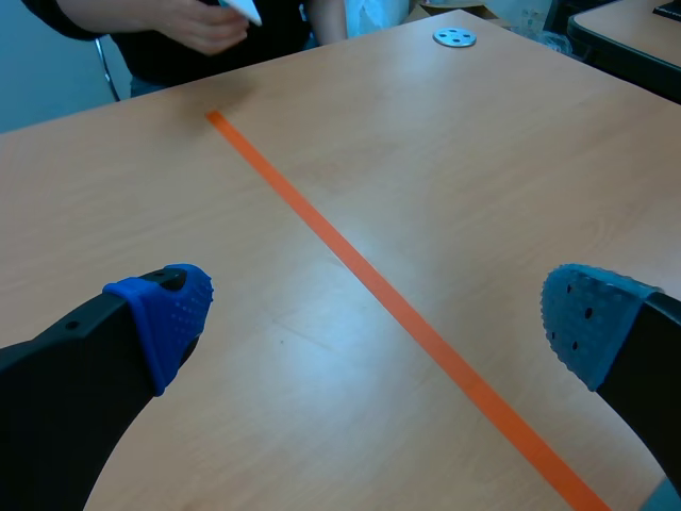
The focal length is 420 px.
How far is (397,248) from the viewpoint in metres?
0.412

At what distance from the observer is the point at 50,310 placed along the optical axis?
35.2cm

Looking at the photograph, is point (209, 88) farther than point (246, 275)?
Yes

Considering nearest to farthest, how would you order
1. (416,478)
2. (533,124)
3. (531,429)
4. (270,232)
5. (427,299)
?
(416,478) → (531,429) → (427,299) → (270,232) → (533,124)

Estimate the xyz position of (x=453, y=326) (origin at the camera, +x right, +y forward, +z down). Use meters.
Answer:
(0.094, 0.358, 0.053)

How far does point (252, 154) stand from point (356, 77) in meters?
0.239

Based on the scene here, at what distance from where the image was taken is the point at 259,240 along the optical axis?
41.2 centimetres

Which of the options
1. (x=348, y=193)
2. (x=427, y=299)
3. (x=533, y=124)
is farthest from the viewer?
(x=533, y=124)

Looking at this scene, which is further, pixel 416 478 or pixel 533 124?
pixel 533 124

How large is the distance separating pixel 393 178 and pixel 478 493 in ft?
1.070

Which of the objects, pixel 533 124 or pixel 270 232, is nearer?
pixel 270 232

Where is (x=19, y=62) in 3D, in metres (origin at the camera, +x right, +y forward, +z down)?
(-0.636, 0.813, -0.397)

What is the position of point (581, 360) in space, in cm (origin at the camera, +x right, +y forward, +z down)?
(5.6, 9.7, 2.3)

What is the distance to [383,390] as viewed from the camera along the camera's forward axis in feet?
1.047

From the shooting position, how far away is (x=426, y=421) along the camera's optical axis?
1.002 ft

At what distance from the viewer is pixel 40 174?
1.510 ft

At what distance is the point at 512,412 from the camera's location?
0.312 meters

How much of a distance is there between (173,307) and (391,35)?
764 mm

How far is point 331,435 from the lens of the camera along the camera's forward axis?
29.6 cm

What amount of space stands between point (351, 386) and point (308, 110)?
393 mm

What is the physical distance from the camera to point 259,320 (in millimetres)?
354

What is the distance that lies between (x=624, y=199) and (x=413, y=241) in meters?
0.264

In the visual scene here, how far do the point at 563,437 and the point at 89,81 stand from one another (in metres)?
1.086
